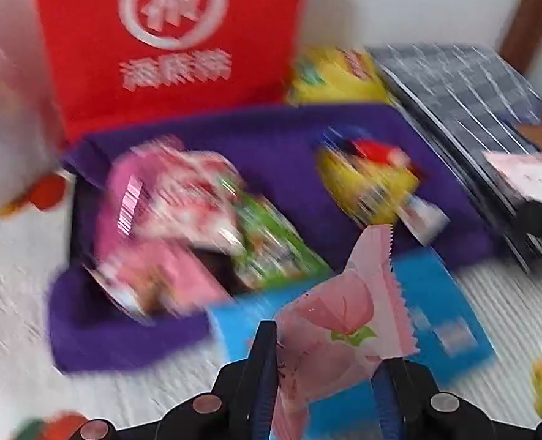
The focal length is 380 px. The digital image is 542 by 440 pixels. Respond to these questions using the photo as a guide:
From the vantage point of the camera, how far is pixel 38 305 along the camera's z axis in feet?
0.82

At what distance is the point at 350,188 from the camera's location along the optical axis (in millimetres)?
296

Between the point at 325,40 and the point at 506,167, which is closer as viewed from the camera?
the point at 506,167

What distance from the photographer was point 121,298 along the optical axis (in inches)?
8.22

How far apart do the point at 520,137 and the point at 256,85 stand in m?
0.35

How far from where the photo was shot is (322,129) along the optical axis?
1.281ft

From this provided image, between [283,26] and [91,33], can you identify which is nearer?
[91,33]

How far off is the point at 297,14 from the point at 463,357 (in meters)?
0.30

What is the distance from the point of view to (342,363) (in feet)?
0.35

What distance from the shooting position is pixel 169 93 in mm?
331

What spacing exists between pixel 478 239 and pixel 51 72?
1.286 ft

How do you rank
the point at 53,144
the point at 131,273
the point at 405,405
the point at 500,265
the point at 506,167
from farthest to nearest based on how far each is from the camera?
the point at 53,144
the point at 500,265
the point at 131,273
the point at 506,167
the point at 405,405

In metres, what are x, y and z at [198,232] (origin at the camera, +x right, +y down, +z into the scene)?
(-0.046, 0.007, 0.234)

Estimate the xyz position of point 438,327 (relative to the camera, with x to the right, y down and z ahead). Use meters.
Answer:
(0.096, 0.063, 0.197)

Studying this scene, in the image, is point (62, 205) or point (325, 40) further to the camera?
point (325, 40)

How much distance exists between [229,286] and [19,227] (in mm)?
217

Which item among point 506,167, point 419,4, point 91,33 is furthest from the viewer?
point 419,4

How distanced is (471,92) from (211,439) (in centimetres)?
51.6

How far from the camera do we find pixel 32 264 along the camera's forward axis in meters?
0.27

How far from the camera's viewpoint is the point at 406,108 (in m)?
0.41

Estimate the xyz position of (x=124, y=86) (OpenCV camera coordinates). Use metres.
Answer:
(-0.137, -0.121, 0.310)

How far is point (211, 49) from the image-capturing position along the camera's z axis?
310mm

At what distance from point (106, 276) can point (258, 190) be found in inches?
6.40
